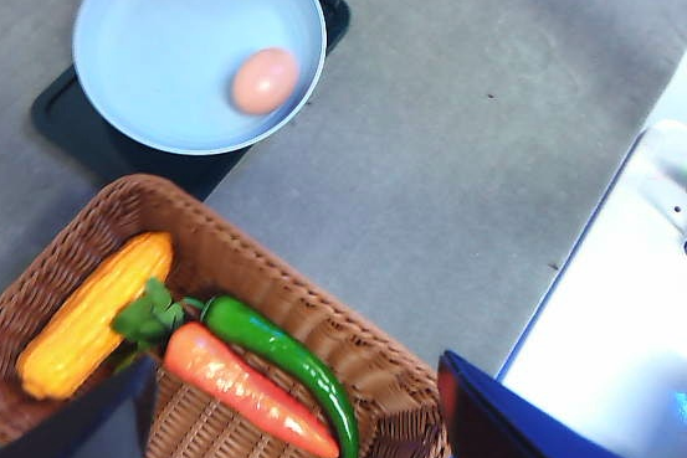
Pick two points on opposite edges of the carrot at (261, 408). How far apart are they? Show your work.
Real size ≈ 13.4 cm
Opposite edges: (171, 337), (323, 457)
Apparent size = √((323 - 171)² + (457 - 337)²) = 194 px
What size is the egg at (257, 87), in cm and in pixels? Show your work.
Real size ≈ 6.7 cm
Opposite edges: (237, 108), (291, 55)
Apparent size = √((291 - 237)² + (108 - 55)²) = 76 px
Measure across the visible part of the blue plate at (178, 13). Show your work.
Real size ≈ 20.8 cm
Opposite edges: (73, 45), (324, 45)
Apparent size = 324 - 73 = 251 px
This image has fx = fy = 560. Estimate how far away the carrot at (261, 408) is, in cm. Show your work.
Depth = focal length × real size / apparent size = 560 × 13.4 / 194 = 38.7 cm
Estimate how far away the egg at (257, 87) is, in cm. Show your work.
Depth = focal length × real size / apparent size = 560 × 6.7 / 76 = 49.4 cm
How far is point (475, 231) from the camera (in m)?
0.478
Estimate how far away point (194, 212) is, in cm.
40.1
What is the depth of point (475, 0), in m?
0.553
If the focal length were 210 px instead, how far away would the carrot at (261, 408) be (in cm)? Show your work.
Depth = focal length × real size / apparent size = 210 × 13.4 / 194 = 14.5 cm
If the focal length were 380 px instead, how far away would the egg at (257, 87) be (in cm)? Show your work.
Depth = focal length × real size / apparent size = 380 × 6.7 / 76 = 33.5 cm
